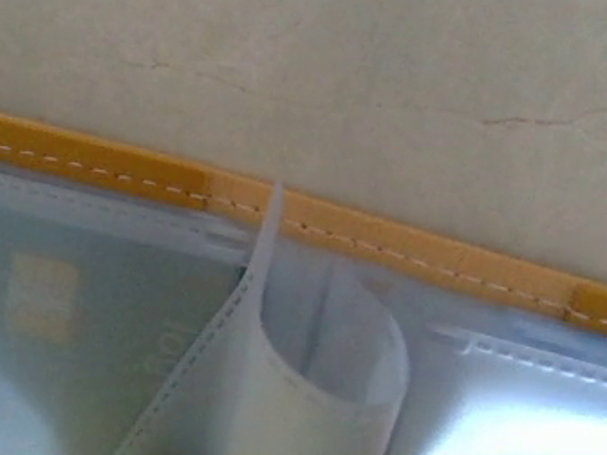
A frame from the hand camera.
Along the camera's viewing axis, the spot at pixel column 233, row 354 is 8.2 centimetres out.
The depth of the spot at pixel column 315, row 13 is 8.0 centimetres.
The distance from the camera to the spot at pixel column 443, row 197 is 8.3 centimetres.
The camera's distance to the spot at pixel column 219, row 152 comes out to 8.5 centimetres.
